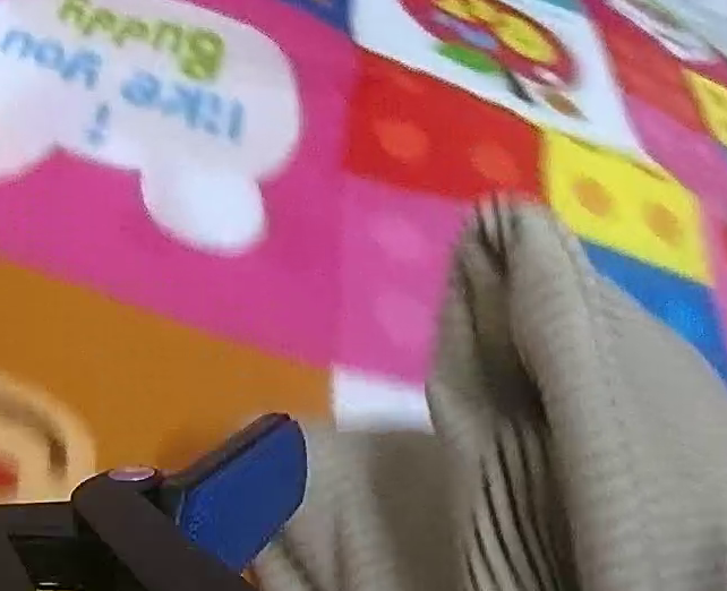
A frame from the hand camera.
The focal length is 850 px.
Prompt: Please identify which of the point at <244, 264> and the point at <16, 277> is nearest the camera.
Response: point at <16, 277>

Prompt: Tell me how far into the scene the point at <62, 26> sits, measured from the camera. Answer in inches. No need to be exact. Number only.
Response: 13

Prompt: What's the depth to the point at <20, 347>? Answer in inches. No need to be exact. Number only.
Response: 9

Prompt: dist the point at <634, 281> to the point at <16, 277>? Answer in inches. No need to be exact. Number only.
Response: 10

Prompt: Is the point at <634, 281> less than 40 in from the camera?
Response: yep

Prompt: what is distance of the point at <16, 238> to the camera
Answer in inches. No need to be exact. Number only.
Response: 10

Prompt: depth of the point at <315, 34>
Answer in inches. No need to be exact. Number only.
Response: 15

